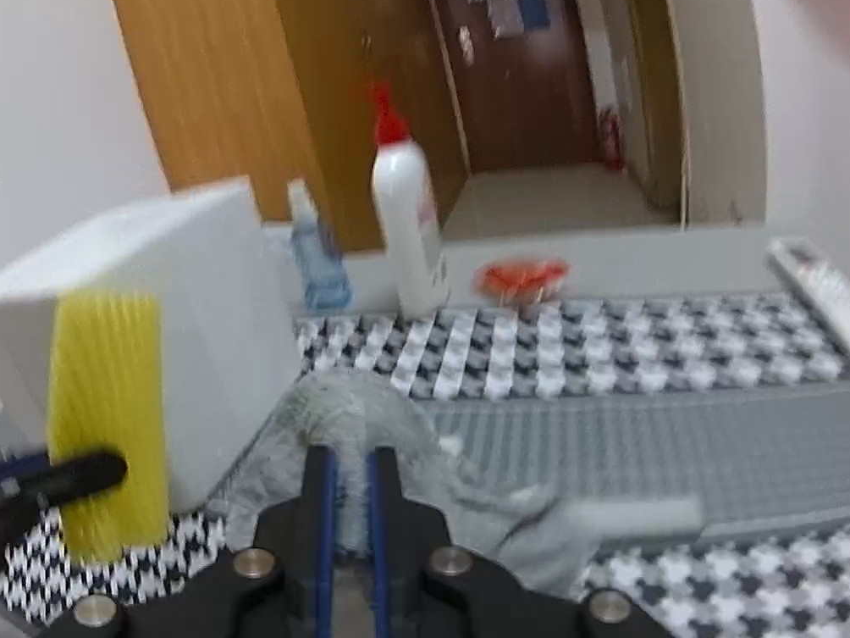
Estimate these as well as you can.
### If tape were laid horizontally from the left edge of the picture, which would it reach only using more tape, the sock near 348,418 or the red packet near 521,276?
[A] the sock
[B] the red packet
B

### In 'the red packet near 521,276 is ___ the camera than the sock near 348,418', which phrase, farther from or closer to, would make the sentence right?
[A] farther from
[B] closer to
A

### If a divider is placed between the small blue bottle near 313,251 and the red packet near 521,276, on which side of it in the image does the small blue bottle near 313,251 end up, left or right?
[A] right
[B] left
B

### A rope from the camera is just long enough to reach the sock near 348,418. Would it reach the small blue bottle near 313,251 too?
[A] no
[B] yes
A

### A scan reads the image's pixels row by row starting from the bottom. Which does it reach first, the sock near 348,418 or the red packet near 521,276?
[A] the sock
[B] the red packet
A

